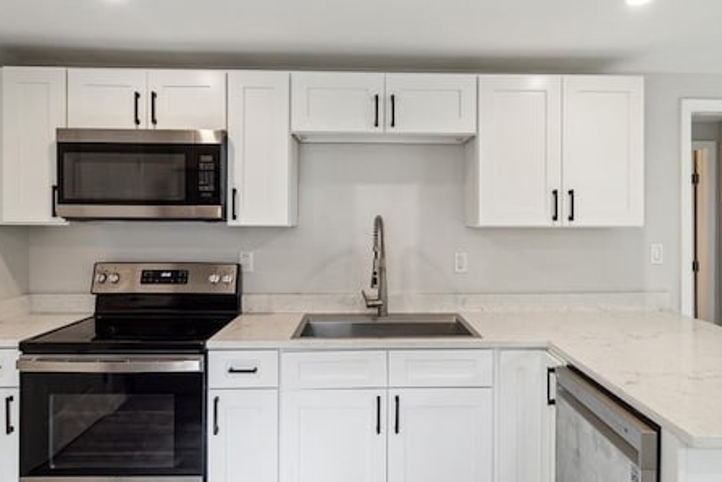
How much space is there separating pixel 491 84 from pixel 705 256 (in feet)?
10.2

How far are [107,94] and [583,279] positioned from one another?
261 cm

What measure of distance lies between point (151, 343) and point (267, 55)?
1.51 m

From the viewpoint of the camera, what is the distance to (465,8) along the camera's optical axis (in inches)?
87.5

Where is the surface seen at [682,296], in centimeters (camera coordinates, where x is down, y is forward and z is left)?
(31, 303, -178)

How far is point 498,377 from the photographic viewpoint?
226 cm

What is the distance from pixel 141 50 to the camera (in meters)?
2.74

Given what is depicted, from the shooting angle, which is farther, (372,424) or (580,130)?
(580,130)

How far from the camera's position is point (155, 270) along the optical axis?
285cm

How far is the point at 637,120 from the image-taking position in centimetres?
269

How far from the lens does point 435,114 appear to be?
8.72 ft

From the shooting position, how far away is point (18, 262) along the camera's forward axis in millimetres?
2861

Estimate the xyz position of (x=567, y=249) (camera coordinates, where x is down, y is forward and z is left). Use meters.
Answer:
(0.05, 3.03, -1.14)

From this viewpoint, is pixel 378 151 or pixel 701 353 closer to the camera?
pixel 701 353

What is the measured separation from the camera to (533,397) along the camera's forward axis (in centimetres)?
226

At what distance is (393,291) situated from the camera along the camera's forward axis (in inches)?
117

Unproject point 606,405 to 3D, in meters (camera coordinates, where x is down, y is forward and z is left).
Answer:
(0.47, 1.55, -0.70)

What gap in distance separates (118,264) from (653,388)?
2.48 metres

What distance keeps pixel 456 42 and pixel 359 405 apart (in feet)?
5.54

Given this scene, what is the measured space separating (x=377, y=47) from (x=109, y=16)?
1172 millimetres

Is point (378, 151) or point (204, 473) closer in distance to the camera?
point (204, 473)
